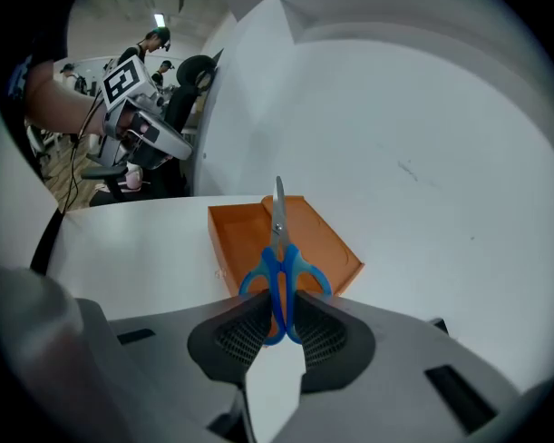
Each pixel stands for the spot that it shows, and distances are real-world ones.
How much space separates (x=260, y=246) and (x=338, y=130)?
37.3cm

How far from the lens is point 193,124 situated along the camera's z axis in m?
0.80

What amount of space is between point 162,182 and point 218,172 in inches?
13.75

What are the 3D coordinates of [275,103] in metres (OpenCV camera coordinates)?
(-0.010, -0.500, 0.471)

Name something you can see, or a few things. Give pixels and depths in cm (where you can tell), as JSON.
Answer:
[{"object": "orange container", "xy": [293, 232], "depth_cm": 30.4}, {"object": "blue-handled scissors", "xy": [280, 260]}]

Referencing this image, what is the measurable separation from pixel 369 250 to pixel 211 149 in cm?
72.0

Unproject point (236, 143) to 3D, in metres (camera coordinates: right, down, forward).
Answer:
(-0.197, -0.372, 0.593)

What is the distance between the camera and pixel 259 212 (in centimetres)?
32.7

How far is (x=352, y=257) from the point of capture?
0.32m

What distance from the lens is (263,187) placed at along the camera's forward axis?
596 millimetres

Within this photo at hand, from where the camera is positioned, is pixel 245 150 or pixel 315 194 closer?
pixel 315 194

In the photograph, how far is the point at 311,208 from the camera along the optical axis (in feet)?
1.37

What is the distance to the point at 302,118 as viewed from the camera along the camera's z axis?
1.302 ft

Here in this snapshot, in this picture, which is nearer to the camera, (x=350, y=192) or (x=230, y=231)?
(x=230, y=231)

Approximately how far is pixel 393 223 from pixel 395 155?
0.16 m

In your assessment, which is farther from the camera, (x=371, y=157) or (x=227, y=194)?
(x=227, y=194)

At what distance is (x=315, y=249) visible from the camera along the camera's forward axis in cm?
29.4

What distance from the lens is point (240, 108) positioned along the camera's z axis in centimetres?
48.1
